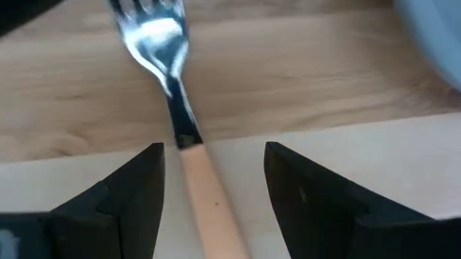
| claw tip to the pale yellow handle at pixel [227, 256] distance (cm) | 5.2 |
